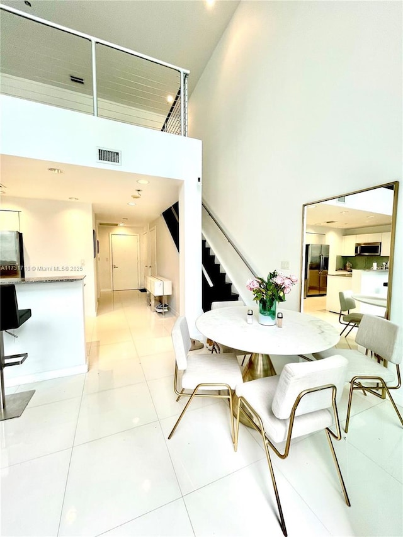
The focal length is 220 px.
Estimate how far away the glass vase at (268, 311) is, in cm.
190.9
